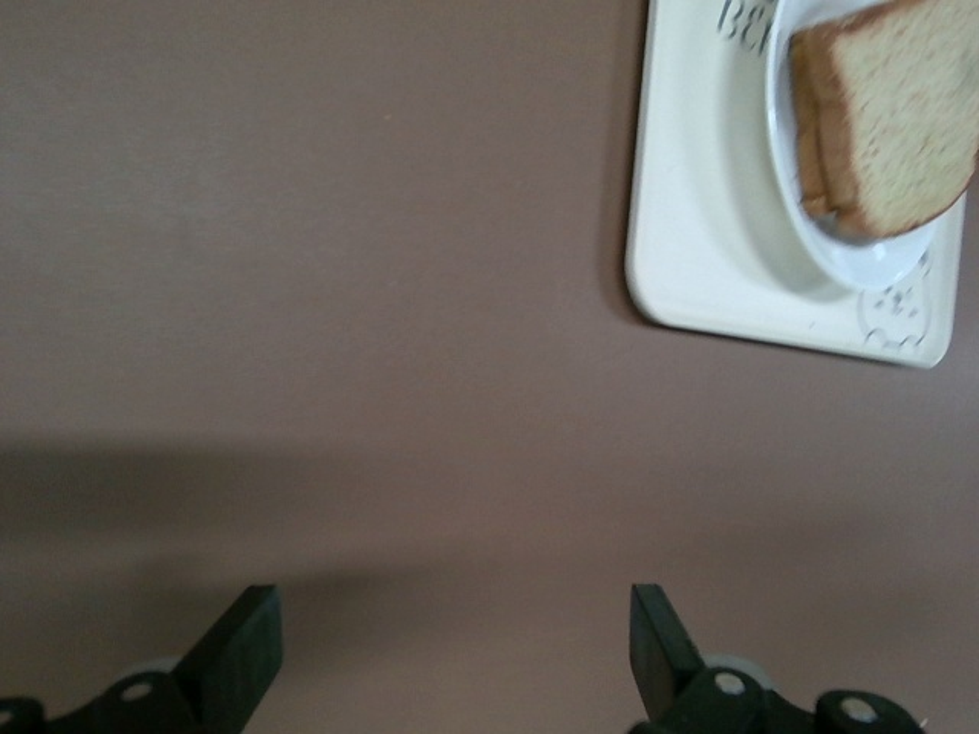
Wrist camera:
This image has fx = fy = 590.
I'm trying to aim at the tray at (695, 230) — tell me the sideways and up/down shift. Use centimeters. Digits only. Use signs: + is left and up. [-12.7, +13.0]
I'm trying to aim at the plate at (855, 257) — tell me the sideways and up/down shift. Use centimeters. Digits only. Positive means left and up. [-27.1, +12.3]
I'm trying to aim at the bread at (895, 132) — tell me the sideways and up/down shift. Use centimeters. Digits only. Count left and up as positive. [-26.0, +19.5]
